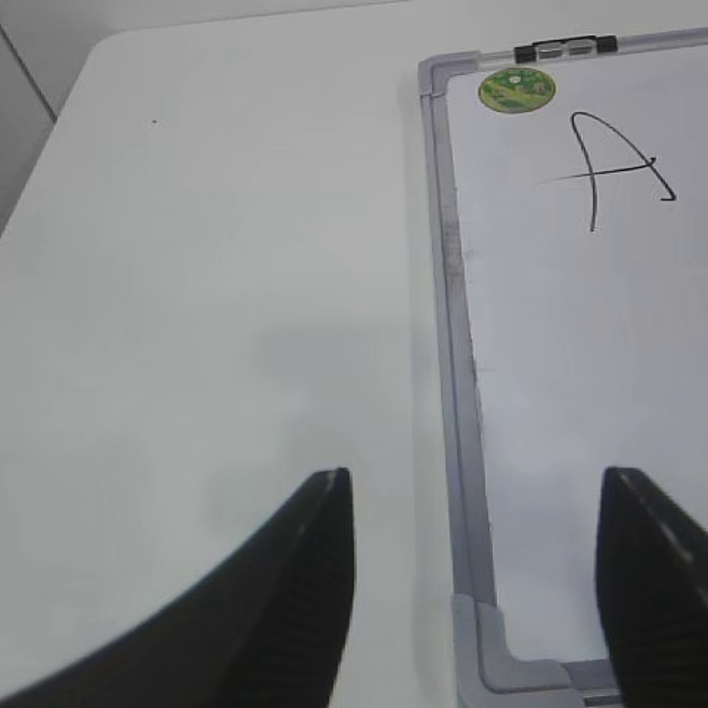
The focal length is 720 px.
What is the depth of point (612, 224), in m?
0.446
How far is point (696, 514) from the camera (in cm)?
32.9
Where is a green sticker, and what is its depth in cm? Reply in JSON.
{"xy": [515, 89], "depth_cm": 54.1}
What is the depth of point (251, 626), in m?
0.074
